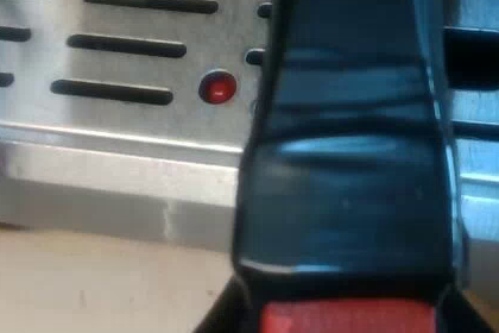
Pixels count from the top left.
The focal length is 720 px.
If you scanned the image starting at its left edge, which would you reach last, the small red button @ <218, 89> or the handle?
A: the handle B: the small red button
A
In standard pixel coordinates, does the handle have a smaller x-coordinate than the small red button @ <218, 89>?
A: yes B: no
B
